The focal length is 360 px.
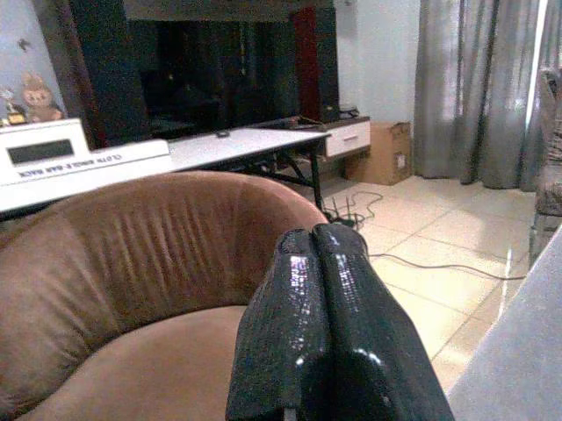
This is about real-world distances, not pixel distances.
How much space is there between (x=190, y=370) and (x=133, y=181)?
0.537 metres

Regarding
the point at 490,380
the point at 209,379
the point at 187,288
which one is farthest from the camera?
the point at 187,288

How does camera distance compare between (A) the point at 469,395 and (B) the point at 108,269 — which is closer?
(A) the point at 469,395

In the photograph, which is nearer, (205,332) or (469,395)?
(469,395)

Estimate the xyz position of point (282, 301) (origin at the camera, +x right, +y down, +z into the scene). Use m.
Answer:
(0.000, 0.017, 0.069)

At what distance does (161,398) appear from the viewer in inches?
26.72

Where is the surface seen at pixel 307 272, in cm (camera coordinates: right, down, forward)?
(0.5, 1.3, 7.5)

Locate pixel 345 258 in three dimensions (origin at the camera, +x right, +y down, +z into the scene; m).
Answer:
(0.013, 0.010, 0.073)

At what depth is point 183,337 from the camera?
859 mm

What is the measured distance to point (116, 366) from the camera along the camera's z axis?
795mm

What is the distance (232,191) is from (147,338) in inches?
16.93

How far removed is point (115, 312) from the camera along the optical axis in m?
0.908

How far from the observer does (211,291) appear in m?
0.978

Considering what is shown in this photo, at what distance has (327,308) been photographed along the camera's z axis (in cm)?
6.9

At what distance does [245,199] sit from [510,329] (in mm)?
799

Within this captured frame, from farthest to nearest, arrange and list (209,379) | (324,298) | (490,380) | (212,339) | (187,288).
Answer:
(187,288), (212,339), (209,379), (490,380), (324,298)

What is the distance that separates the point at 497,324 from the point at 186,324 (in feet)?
2.689

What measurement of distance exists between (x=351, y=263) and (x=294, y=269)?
12 mm

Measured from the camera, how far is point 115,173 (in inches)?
47.81

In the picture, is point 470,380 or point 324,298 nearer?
point 324,298

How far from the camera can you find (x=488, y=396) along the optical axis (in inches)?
8.43

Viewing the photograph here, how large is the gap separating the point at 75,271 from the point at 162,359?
303mm

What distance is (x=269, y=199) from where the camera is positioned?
94.3 centimetres
